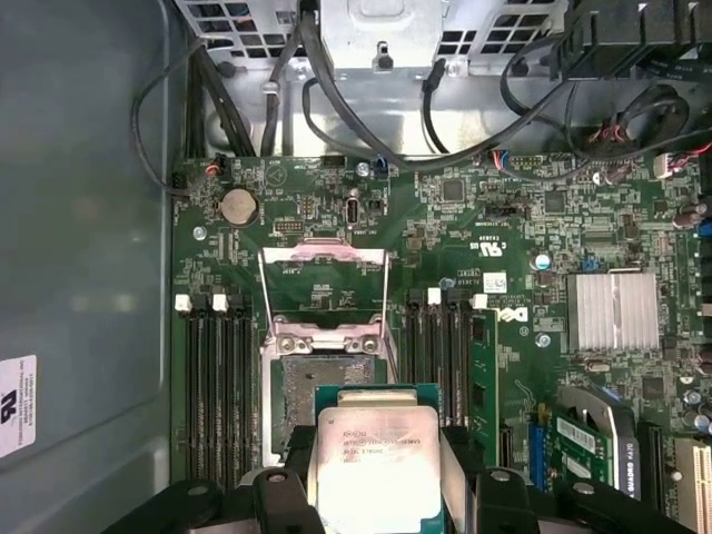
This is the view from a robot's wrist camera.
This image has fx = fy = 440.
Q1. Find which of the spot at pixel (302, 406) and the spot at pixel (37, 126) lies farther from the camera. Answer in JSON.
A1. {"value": "spot at pixel (302, 406)"}

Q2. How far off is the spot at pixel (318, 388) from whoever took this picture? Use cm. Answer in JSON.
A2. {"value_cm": 16.0}

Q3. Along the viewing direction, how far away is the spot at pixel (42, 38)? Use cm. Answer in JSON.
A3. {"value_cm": 15.2}

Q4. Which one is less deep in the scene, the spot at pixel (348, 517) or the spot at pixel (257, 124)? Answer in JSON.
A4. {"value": "spot at pixel (348, 517)"}

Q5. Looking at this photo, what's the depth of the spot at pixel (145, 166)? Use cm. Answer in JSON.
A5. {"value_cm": 22.1}

